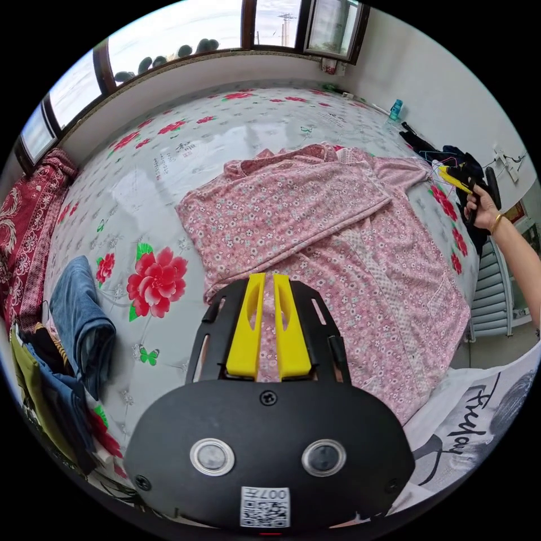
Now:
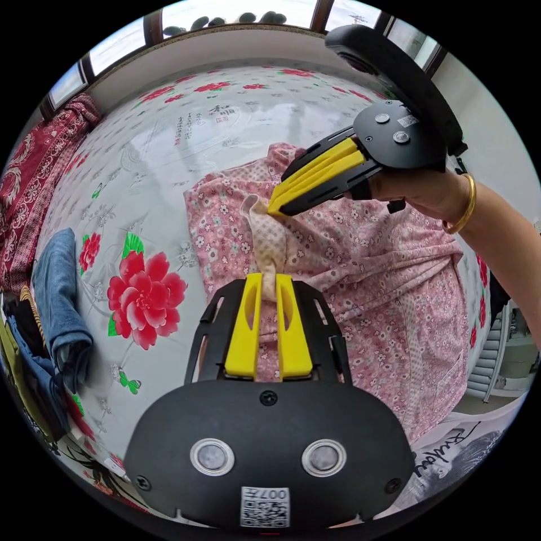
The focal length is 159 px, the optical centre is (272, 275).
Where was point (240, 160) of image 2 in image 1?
[207, 179]
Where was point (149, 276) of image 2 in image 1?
[160, 264]
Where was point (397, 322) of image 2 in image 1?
[346, 250]
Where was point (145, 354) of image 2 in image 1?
[162, 322]
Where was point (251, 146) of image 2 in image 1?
[212, 169]
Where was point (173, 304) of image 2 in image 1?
[179, 276]
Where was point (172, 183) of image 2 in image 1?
[164, 205]
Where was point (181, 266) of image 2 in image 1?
[181, 251]
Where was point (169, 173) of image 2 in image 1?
[160, 199]
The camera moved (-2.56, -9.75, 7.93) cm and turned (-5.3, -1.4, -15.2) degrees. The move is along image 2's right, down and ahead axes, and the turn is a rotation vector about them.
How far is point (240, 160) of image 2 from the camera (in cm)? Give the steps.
Same point in image 1: (207, 179)
Lens distortion: too large to triangulate
Depth: about 21.6 cm
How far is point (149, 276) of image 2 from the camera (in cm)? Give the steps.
Same point in image 1: (160, 264)
Lens distortion: too large to triangulate
Depth: about 17.2 cm
